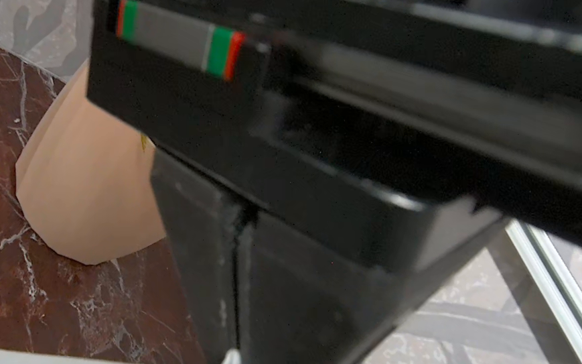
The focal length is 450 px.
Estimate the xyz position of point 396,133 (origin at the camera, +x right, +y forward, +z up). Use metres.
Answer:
(0.013, 0.064, 0.006)

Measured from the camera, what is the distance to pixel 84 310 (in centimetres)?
43.3

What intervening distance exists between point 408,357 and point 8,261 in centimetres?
44.7

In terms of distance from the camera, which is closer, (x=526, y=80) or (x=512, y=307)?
(x=526, y=80)

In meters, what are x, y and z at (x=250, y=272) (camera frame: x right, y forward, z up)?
(-0.007, 0.068, -0.013)

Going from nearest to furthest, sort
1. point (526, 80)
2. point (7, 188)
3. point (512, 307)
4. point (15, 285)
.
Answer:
point (526, 80) → point (15, 285) → point (7, 188) → point (512, 307)

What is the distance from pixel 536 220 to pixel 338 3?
0.108 feet

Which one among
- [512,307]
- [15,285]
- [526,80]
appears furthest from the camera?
[512,307]

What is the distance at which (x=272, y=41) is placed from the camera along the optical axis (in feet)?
0.21

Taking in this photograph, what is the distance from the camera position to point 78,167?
1.219ft

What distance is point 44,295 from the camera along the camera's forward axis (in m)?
0.40

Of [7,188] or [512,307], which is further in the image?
[512,307]

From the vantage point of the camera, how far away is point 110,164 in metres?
0.36

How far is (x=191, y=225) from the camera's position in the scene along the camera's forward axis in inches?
3.01

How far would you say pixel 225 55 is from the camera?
65mm

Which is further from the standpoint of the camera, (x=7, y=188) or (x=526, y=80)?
(x=7, y=188)

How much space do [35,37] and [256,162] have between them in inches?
25.79

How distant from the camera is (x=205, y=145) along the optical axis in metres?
0.07

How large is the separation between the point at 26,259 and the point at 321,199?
1.435ft

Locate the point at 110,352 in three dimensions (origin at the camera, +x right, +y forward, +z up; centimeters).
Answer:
(-19.0, 43.9, -16.7)

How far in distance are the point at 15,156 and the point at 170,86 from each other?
46.6 cm

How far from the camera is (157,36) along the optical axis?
0.07m
